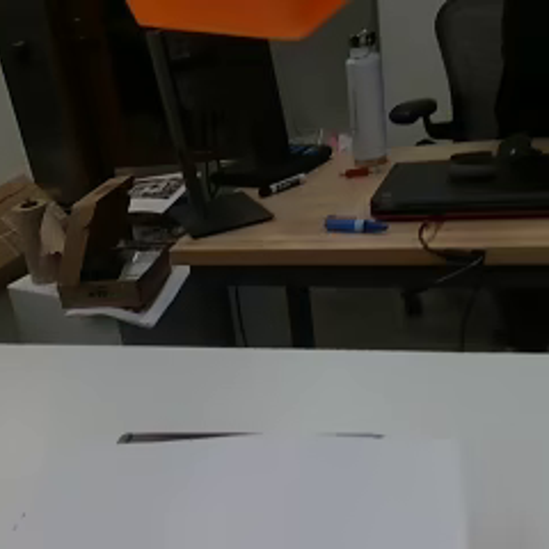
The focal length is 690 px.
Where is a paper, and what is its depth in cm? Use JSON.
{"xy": [245, 492], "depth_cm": 32.5}
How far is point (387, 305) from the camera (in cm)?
243.7
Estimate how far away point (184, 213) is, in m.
1.398
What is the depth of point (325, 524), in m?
0.300
